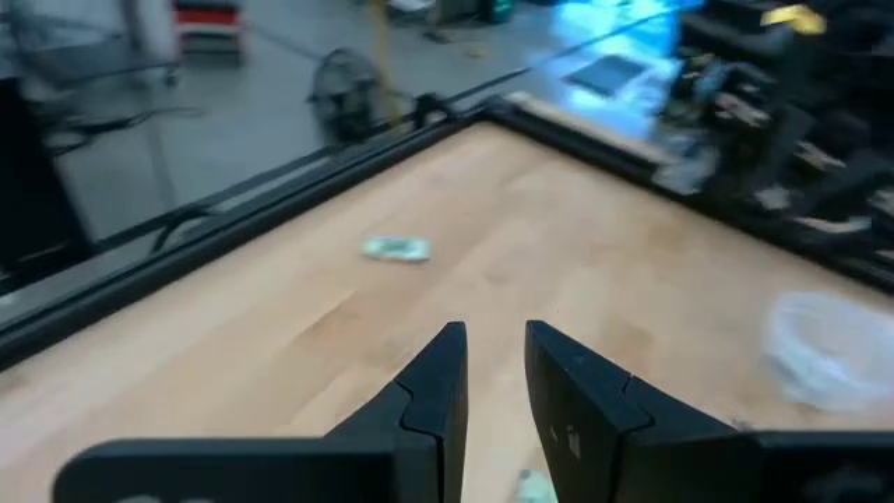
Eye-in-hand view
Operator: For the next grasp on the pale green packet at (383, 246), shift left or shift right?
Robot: left
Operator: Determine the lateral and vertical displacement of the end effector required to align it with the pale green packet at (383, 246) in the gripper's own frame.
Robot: left: 3.0 inches, then down: 3.4 inches
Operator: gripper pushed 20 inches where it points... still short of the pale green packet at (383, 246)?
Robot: no
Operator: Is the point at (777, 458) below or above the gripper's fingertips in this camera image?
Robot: below
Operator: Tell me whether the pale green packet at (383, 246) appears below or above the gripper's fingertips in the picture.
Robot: above
